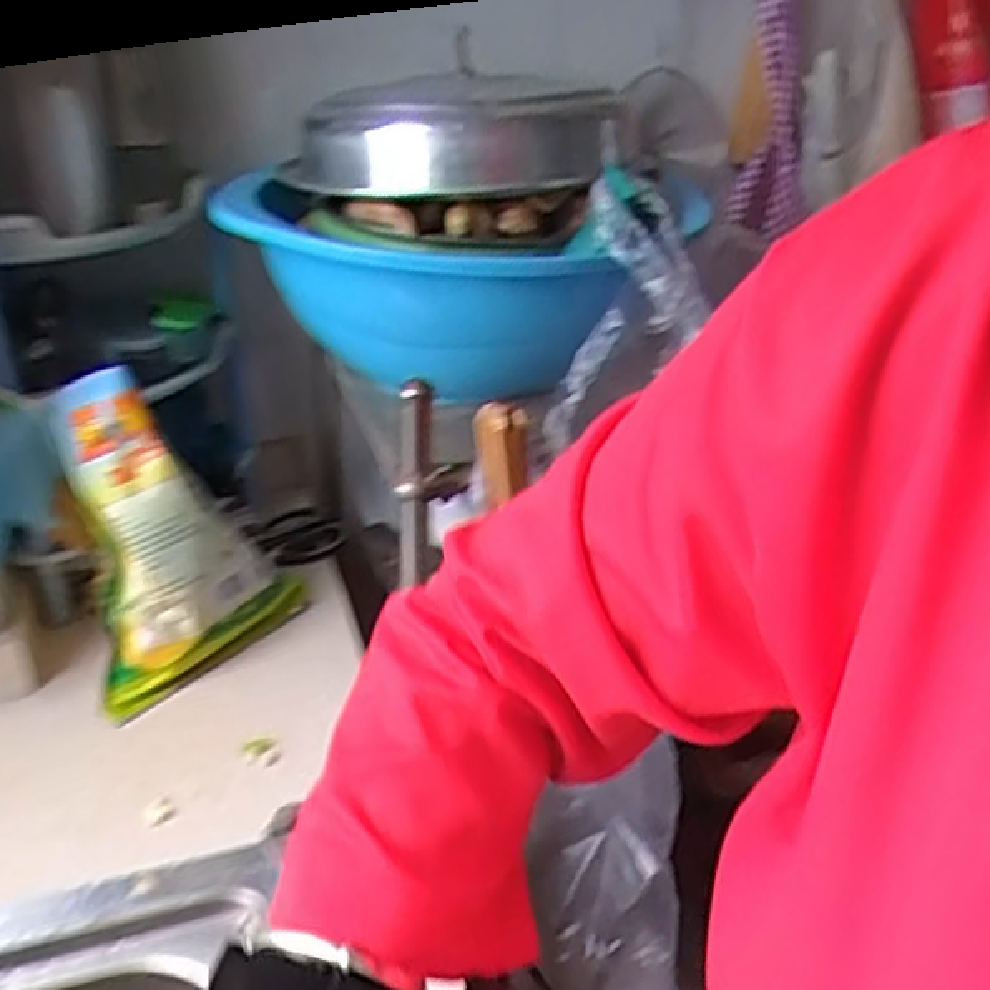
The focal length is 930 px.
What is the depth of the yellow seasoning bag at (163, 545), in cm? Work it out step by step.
Edges: (50, 396), (219, 663)
Real size ≈ 24.9 cm
Apparent size = √((219 − 50)² + (663 − 396)²) = 316 px
Distance = focal length × real size ÷ apparent size = 930 × 24.9 ÷ 316 = 73.3 cm
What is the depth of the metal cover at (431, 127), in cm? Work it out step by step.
Edges: (300, 125), (613, 115)
Real size ≈ 23.7 cm
Apparent size = √((613 − 300)² + (125 − 115)²) = 313 px
Distance = focal length × real size ÷ apparent size = 930 × 23.7 ÷ 313 = 70.4 cm
